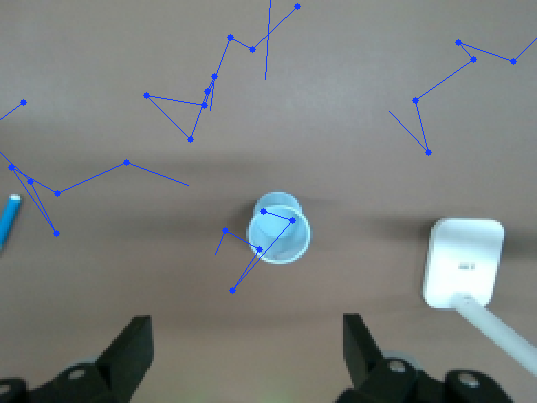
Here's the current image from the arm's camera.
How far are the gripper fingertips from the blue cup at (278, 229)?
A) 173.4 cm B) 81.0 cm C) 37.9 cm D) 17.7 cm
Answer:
C
